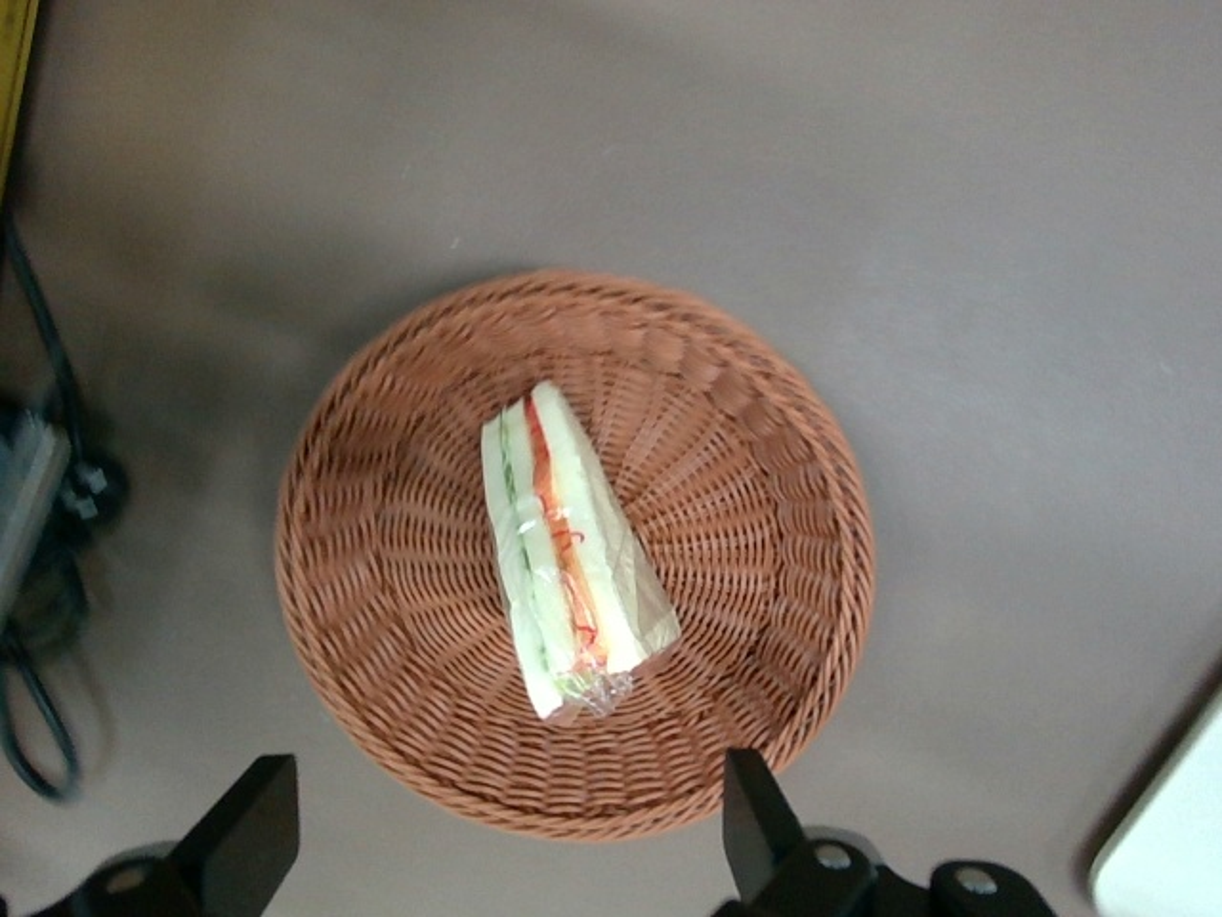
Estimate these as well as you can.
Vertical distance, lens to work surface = 392 mm
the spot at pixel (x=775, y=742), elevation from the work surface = 56 mm
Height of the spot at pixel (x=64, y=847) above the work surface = 0 mm
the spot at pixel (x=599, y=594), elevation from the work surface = 109 mm
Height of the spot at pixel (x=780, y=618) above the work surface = 18 mm
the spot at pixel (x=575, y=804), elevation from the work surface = 45 mm
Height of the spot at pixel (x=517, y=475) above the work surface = 60 mm
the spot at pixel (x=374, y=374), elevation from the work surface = 56 mm
